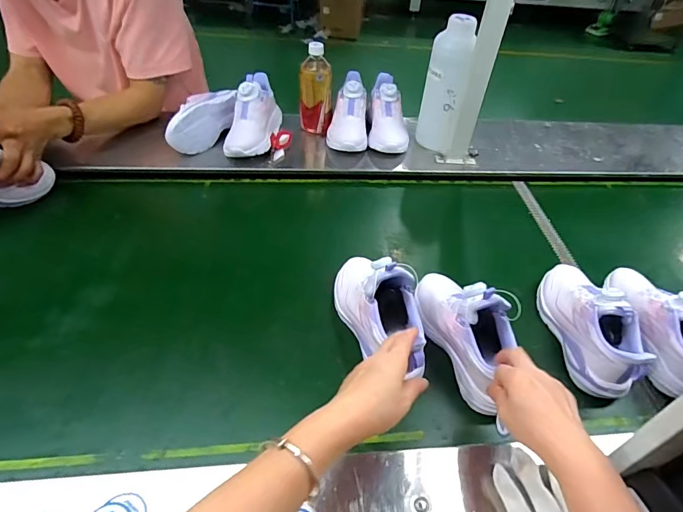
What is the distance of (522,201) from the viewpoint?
0.849 meters

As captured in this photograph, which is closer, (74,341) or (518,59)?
(74,341)

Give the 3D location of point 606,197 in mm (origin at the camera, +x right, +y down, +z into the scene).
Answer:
(581, -129, 878)

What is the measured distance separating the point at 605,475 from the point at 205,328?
1.704ft

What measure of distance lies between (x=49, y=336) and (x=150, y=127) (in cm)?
55.7

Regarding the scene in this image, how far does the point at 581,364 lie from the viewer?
21.69 inches

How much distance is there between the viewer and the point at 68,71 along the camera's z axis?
925 mm

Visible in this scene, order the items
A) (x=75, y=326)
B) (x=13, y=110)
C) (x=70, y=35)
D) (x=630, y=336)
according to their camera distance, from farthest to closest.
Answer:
(x=70, y=35), (x=13, y=110), (x=75, y=326), (x=630, y=336)

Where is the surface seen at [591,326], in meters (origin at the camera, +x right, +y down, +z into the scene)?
(0.336, 0.095, 0.540)

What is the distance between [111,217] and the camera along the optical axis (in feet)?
2.519

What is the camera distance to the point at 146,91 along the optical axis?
89.4 cm

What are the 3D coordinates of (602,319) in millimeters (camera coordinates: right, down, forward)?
(347, 85, 532)

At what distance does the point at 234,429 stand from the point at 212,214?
17.19 inches

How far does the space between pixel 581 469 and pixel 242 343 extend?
17.34 inches

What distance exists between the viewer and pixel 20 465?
1.509ft

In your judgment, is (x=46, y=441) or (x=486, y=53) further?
(x=486, y=53)

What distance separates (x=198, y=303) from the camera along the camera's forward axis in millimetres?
664

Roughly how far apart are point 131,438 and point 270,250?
0.385 meters

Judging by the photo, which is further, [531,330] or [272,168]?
[272,168]

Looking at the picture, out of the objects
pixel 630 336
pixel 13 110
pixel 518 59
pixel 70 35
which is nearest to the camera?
pixel 630 336

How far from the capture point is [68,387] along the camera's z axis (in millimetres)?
527

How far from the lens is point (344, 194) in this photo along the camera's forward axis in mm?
872

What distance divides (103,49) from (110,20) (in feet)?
0.301
